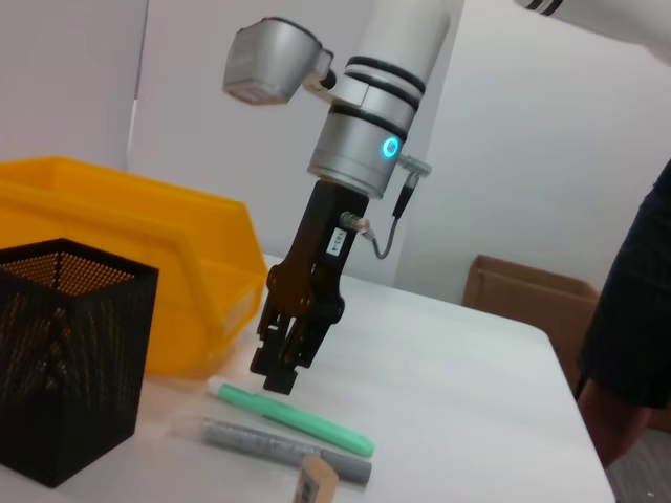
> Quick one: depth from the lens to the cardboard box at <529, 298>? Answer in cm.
247.9 cm
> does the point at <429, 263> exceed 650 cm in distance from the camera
no
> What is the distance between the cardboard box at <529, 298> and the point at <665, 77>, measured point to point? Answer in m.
1.035 m
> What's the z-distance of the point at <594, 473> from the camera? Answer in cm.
47.8 cm
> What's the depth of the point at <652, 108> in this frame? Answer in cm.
258.4 cm
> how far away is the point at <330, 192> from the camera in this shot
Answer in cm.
42.7 cm
